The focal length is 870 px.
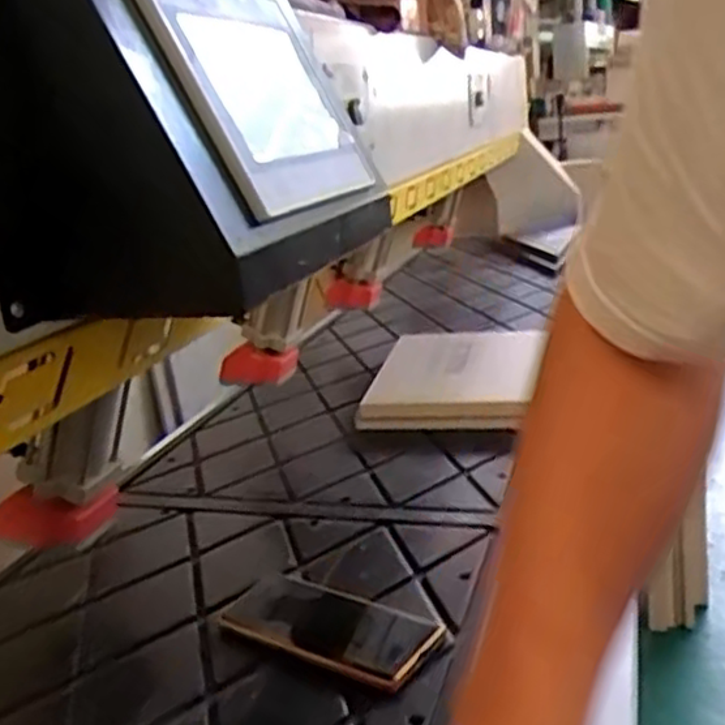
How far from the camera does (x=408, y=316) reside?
5.972 feet

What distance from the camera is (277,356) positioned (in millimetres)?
1073

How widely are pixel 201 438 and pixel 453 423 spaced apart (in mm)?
318

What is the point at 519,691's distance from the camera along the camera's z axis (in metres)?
0.338

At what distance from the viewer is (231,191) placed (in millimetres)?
442

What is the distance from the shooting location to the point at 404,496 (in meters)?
0.888

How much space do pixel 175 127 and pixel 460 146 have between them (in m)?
1.243

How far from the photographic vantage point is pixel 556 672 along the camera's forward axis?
345mm

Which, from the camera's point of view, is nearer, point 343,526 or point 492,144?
point 343,526

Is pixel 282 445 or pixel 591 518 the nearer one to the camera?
pixel 591 518

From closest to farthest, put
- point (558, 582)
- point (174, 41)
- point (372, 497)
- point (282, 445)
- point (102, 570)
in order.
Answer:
point (558, 582) → point (174, 41) → point (102, 570) → point (372, 497) → point (282, 445)

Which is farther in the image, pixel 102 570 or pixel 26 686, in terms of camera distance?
pixel 102 570

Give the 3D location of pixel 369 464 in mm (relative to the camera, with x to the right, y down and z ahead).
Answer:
(8, 113, 955)

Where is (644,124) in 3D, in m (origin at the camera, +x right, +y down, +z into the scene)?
(0.106, -0.090, 0.331)

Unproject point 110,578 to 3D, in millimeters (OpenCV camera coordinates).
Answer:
(-223, 191, 757)

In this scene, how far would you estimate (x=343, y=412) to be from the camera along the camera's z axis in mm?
1125

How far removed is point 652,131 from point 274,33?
0.336 meters

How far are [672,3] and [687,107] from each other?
0.121 feet

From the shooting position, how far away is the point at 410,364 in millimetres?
1198

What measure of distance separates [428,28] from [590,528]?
1151mm

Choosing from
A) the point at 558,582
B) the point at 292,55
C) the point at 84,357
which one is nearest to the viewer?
the point at 558,582

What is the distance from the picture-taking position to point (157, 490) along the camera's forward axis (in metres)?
0.923

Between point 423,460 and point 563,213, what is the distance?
1.621 m
